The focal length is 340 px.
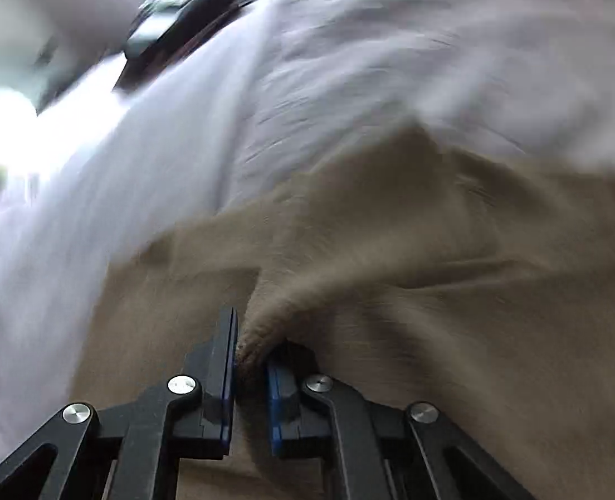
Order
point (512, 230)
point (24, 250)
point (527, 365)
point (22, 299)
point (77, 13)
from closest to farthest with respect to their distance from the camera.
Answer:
point (527, 365)
point (512, 230)
point (22, 299)
point (24, 250)
point (77, 13)

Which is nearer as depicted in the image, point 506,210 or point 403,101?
point 506,210

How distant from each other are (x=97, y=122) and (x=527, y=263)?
2.459 feet

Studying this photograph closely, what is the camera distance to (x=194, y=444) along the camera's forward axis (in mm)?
67

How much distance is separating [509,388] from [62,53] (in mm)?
2373

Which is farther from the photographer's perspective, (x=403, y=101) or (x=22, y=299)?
(x=22, y=299)

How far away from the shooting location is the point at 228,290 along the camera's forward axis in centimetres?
21.1

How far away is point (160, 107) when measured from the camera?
1.450 feet

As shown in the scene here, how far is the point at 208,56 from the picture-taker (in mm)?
488

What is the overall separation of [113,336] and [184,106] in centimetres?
32.3

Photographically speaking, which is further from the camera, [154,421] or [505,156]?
[505,156]

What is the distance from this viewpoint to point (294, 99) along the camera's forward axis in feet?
1.003

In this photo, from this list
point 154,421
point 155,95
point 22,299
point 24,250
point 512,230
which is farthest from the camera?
point 155,95

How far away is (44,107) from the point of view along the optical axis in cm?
104.9

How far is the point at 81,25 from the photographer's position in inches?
52.99

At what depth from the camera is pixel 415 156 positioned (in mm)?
205

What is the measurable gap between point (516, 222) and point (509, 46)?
0.530 ft

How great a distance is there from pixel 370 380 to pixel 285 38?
45.3 centimetres

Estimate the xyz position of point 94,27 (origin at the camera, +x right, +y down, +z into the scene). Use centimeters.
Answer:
(-115.8, -127.8, 137.4)

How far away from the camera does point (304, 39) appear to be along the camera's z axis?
0.382 meters

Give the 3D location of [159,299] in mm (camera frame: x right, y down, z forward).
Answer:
(-109, 38, 236)

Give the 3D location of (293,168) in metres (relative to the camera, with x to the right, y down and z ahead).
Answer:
(-0.010, -0.065, 0.267)

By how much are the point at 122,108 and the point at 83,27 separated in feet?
5.144
